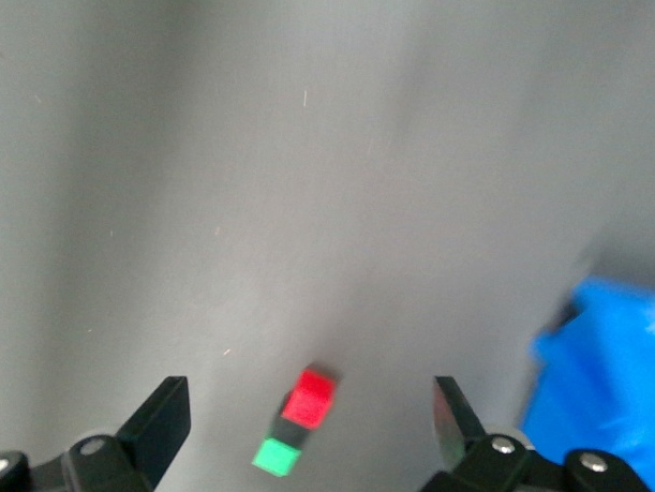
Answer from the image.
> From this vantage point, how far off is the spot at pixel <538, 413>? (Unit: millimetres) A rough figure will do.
The distance from the camera to the spot at pixel <538, 413> is 394 mm.
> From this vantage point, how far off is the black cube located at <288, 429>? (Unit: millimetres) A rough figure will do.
The distance from the camera to the black cube located at <288, 429> is 445 mm.
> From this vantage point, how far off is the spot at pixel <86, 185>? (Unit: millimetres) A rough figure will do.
The distance from the camera to the spot at pixel <86, 185> is 397 mm.
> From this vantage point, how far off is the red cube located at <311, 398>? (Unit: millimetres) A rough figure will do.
The distance from the camera to the red cube located at <311, 398> is 396 mm.
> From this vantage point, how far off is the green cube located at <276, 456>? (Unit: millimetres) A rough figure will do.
The distance from the camera to the green cube located at <276, 456> is 427 mm.
